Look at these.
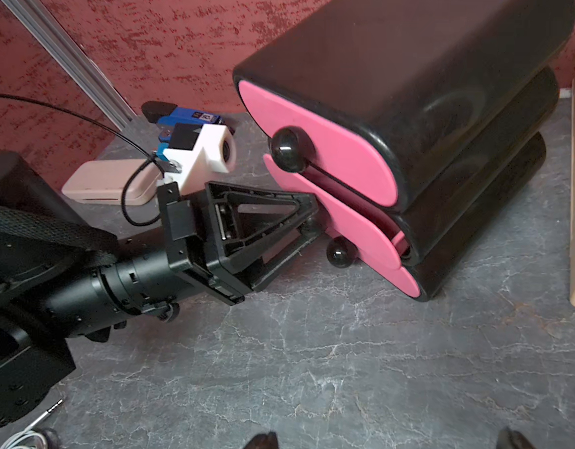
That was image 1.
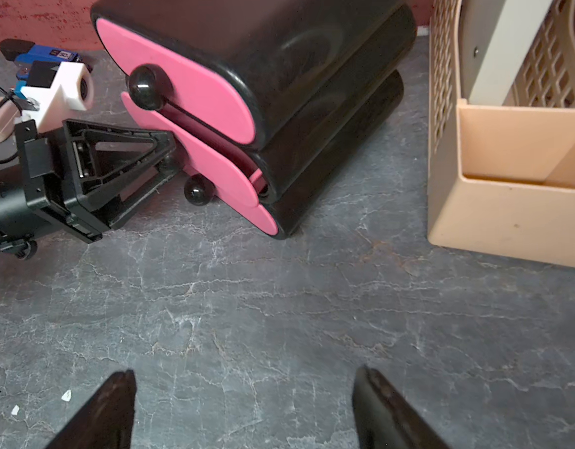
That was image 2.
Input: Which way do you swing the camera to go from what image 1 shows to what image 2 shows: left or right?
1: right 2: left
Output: 1
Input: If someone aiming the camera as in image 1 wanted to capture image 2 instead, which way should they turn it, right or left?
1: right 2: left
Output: 1
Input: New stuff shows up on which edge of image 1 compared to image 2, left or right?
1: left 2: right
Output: 1
